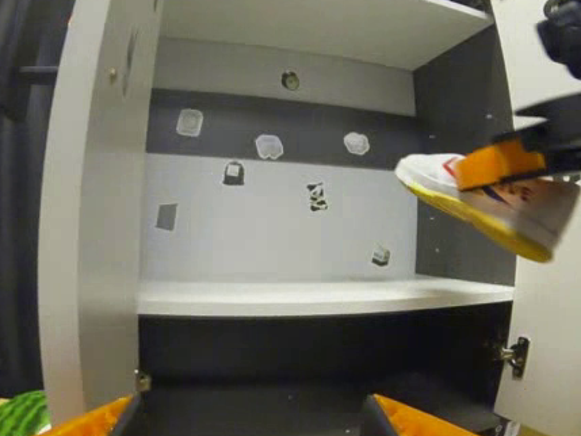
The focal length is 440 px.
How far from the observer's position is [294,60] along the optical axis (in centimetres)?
68.8

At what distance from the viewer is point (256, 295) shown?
0.478m

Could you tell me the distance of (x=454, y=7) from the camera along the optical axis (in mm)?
518

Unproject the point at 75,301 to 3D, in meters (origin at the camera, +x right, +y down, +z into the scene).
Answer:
(-0.074, 0.033, 0.134)

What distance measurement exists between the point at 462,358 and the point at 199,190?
502 millimetres

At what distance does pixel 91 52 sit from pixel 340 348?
706 mm

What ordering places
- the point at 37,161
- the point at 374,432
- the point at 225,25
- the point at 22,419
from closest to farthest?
the point at 374,432 < the point at 22,419 < the point at 225,25 < the point at 37,161

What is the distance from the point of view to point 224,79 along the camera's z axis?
654 mm

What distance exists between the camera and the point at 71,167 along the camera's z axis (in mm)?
135

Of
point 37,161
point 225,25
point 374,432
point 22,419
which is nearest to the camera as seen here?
point 374,432

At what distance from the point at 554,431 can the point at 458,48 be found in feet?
2.116

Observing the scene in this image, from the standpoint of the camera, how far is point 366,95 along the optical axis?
0.738 meters

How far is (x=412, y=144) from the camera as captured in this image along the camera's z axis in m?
0.772

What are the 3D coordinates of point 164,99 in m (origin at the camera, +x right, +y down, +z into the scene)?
(-0.191, -0.206, 0.618)

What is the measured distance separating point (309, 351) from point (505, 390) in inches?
13.77

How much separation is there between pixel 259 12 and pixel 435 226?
482 millimetres

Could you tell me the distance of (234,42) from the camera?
65.1cm

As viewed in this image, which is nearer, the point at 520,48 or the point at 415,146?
the point at 520,48

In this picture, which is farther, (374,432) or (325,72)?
(325,72)

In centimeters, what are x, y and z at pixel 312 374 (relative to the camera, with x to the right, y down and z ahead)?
(4.3, 31.6, 72.4)

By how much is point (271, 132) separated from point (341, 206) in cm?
18.8

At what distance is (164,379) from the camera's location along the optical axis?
2.111 feet
